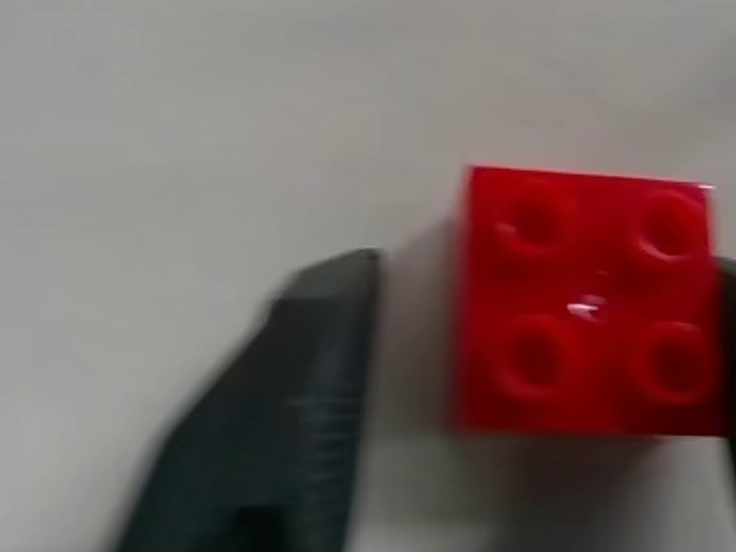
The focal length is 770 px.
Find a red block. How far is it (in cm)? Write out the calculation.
Position in the image: (589, 303)
Edges: (457, 299), (720, 307)
Span in the image = sqrt((720 - 457)^2 + (307 - 299)^2) = 263 px
True span ≈ 3.2 cm
Distance = focal length * true span / span in the image = 770 * 3.2 / 263 = 9.4 cm
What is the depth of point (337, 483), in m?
0.077
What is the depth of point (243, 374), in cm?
7.3
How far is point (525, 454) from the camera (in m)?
0.101
